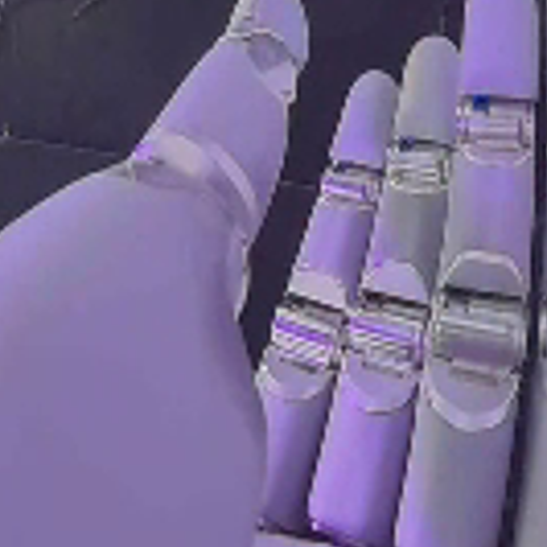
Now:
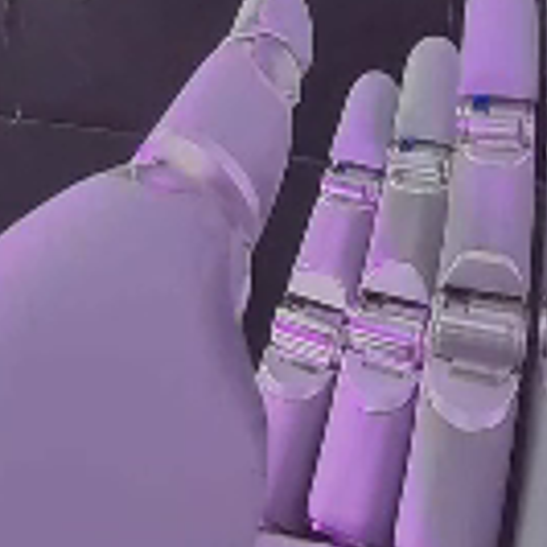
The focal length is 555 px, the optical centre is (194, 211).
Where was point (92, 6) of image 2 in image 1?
[82, 25]
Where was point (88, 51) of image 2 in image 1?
[78, 71]
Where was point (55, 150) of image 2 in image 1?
[43, 170]
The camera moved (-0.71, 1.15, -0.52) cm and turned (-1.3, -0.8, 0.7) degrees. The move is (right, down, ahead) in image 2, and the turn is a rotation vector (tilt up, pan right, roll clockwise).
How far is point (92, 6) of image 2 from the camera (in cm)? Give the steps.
Same point in image 1: (82, 25)
Lens distortion: too large to triangulate
Depth by eye ≈ 106.7 cm
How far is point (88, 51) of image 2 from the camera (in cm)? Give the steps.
Same point in image 1: (78, 71)
Lens distortion: too large to triangulate
Depth by eye ≈ 103.0 cm
